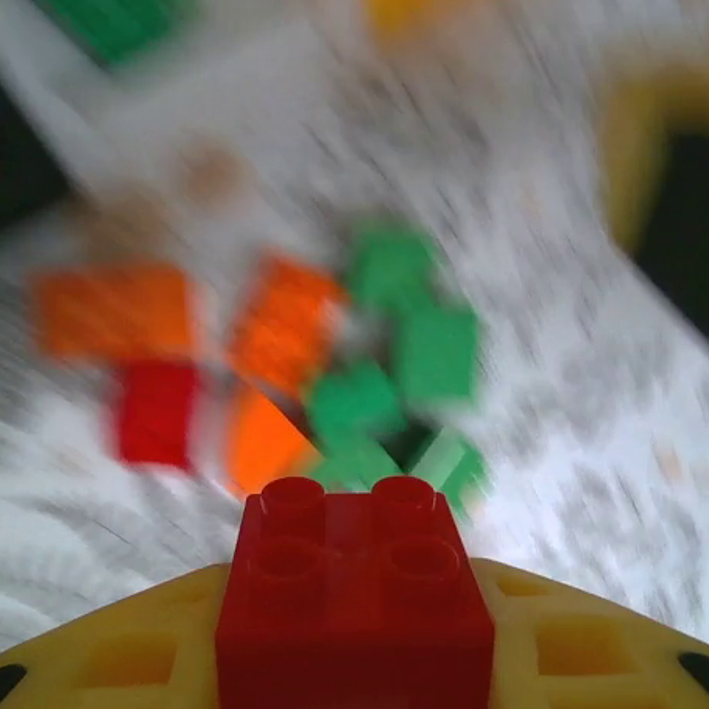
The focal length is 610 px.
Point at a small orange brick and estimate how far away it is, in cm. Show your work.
Pixel: (123, 313)
Edge pixels: (39, 320), (189, 307)
Apparent size = √((189 - 39)² + (320 - 307)²) = 151 px
Real size ≈ 5.5 cm
Distance from the camera = focal length × real size / apparent size = 610 × 5.5 / 151 = 22.2 cm
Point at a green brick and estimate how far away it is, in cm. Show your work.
Pixel: (435, 349)
Edge pixels: (435, 306), (435, 405)
Apparent size = 405 - 306 = 99 px
Real size ≈ 3.8 cm
Distance from the camera = focal length × real size / apparent size = 610 × 3.8 / 99 = 23.4 cm
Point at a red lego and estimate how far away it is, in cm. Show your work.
Pixel: (356, 627)
Edge pixels: (222, 610), (486, 610)
Apparent size = 486 - 222 = 264 px
Real size ≈ 2.9 cm
Distance from the camera = focal length × real size / apparent size = 610 × 2.9 / 264 = 6.7 cm
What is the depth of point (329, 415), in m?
0.223
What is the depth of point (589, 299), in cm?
27.5
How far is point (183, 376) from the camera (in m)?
0.230
